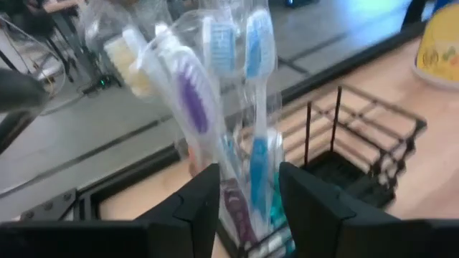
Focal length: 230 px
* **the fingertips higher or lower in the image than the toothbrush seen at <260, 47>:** lower
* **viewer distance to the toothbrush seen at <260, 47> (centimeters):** 10.8
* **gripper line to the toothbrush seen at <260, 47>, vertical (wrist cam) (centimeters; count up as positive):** 5.5
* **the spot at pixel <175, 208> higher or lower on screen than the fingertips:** lower
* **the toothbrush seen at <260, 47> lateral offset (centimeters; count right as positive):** 0.4
